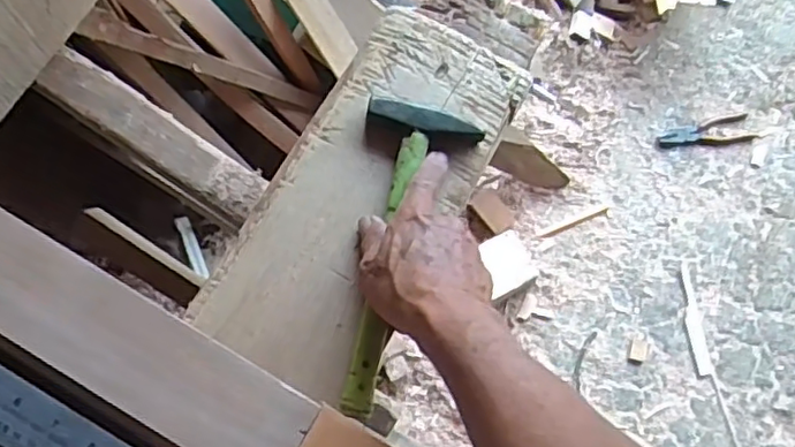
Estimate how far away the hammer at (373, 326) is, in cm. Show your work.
Opposite edges: (397, 98), (365, 419)
True size across the line of sight ≈ 23.9 cm
Apparent size = √((397 - 365)² + (419 - 98)²) = 323 px
Focal length ≈ 720 px
Depth = focal length · true size / apparent size = 720 · 23.9 / 323 = 53.3 cm
